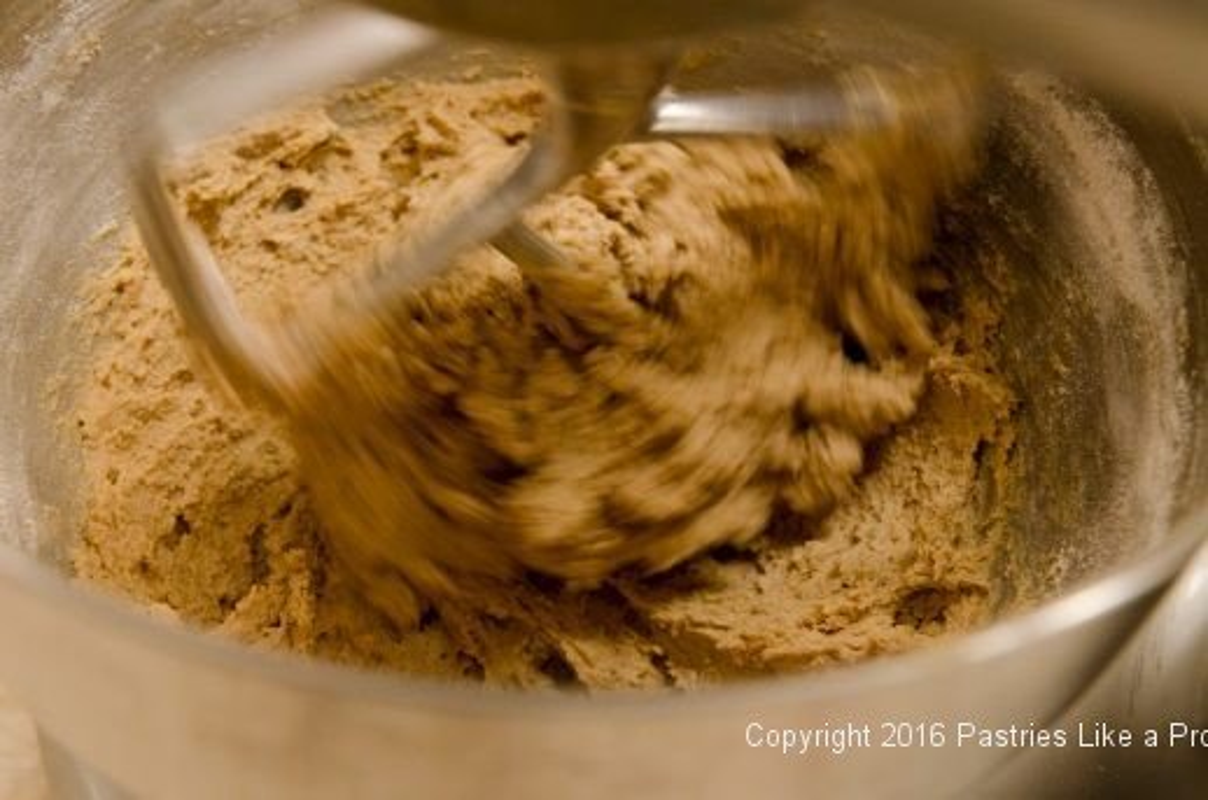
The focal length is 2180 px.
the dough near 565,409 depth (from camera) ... 42 cm
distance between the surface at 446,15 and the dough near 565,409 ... 13 cm
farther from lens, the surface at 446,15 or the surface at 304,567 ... the surface at 304,567
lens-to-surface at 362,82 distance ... 47 cm
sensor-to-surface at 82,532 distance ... 41 cm
